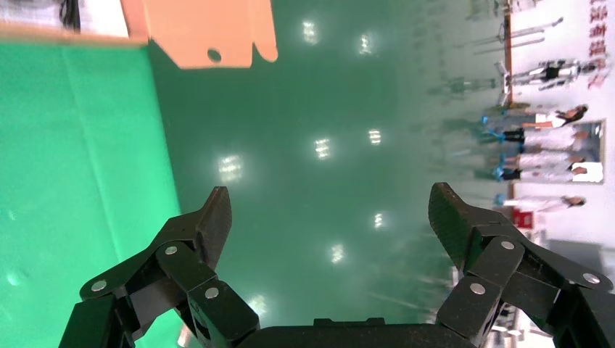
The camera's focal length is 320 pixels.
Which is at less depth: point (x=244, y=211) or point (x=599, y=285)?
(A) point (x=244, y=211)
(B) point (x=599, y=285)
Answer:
(B) point (x=599, y=285)
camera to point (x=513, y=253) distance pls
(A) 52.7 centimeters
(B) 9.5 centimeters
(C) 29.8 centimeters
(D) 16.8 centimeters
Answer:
(B) 9.5 centimeters
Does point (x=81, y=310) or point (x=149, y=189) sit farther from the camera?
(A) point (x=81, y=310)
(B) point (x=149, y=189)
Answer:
(B) point (x=149, y=189)
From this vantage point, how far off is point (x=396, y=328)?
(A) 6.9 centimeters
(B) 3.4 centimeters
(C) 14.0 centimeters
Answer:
(A) 6.9 centimeters
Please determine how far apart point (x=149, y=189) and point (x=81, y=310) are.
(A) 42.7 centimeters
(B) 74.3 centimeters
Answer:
(A) 42.7 centimeters
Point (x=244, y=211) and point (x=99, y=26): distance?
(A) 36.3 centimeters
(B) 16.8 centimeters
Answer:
(A) 36.3 centimeters
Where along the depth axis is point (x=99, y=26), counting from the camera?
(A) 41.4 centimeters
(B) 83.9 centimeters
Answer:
(A) 41.4 centimeters
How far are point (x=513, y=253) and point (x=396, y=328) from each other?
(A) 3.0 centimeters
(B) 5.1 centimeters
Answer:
(B) 5.1 centimeters
